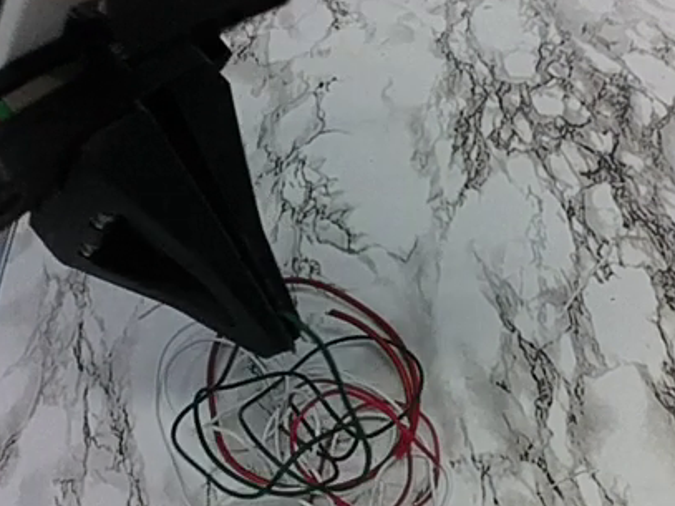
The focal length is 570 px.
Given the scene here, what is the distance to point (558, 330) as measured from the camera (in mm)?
265

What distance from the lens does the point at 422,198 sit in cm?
31.9

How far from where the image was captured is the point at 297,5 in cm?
44.8

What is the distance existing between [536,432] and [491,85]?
0.23 meters

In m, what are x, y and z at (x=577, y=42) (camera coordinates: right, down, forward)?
(0.179, -0.162, 0.387)

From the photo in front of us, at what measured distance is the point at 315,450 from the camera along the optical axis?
0.25 m

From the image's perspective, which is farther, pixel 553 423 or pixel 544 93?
pixel 544 93

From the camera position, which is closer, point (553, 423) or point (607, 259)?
point (553, 423)

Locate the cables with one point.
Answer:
(317,423)

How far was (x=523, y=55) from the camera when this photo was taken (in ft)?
1.25

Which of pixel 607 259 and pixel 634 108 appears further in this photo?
pixel 634 108

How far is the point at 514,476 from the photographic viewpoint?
9.02 inches

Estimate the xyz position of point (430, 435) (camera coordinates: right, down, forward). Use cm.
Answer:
(4.1, 8.2, 24.5)

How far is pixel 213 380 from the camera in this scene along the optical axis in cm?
27.3

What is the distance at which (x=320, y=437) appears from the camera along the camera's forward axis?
250 mm

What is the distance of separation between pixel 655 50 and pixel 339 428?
1.191 ft

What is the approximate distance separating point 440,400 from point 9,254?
0.940 ft

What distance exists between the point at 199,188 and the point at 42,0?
0.200ft
